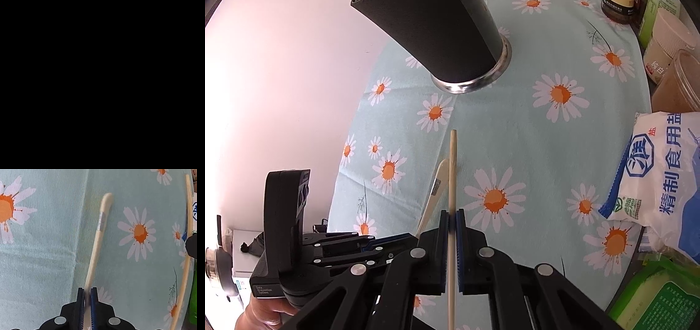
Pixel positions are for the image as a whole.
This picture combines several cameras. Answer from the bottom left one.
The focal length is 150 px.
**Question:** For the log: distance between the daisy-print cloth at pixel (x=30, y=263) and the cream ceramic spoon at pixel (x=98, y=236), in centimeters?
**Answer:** 7.1 cm.

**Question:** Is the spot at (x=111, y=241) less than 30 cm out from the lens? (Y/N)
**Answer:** Y.

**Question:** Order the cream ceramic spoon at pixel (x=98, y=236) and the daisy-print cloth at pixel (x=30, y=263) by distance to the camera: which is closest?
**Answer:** The daisy-print cloth.

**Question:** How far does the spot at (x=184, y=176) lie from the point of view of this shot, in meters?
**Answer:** 0.253 m.

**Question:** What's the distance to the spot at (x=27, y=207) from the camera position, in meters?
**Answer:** 0.117 m.

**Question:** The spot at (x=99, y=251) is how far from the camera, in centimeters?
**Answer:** 15.0 cm.

